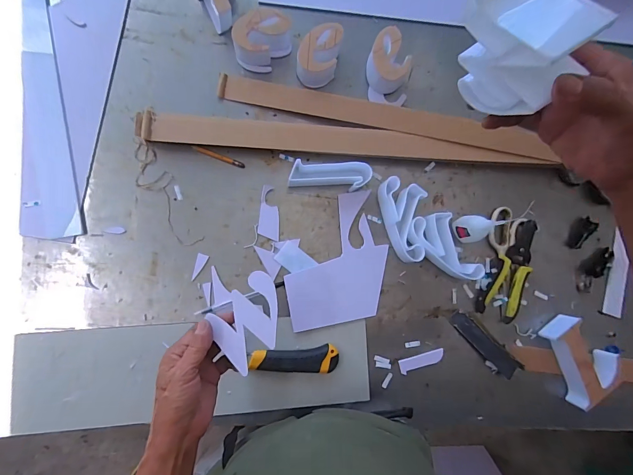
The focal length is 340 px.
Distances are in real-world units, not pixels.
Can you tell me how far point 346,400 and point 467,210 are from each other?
0.377 meters

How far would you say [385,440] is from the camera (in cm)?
39.9

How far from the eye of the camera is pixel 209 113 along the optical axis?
0.550 metres

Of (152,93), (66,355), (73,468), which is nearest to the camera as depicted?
(66,355)

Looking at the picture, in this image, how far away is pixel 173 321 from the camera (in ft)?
1.666

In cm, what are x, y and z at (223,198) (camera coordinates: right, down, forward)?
(-14.9, -6.2, 53.8)

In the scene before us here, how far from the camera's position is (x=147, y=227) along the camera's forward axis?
522 millimetres

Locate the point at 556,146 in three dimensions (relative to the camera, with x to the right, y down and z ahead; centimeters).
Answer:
(22.0, -8.4, 30.8)

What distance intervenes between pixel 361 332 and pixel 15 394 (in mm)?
505

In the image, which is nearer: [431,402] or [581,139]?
[581,139]

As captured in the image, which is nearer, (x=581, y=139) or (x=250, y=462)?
(x=581, y=139)

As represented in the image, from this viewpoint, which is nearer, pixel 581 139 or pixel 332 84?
pixel 581 139

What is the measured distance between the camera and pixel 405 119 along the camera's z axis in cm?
53.5

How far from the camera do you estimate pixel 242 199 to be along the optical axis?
540 mm

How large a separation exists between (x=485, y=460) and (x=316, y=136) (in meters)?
1.242

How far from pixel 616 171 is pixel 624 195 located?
0.027 m

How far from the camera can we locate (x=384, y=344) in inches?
21.47

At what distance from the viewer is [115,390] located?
19.05 inches

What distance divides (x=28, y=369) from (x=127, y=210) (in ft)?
0.842

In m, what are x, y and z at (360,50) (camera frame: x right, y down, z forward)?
(0.078, -0.327, 0.587)

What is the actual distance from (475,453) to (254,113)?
128.4cm

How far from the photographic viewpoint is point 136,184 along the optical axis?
524 millimetres

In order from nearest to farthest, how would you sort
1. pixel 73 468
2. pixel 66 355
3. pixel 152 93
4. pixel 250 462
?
pixel 250 462 < pixel 66 355 < pixel 152 93 < pixel 73 468
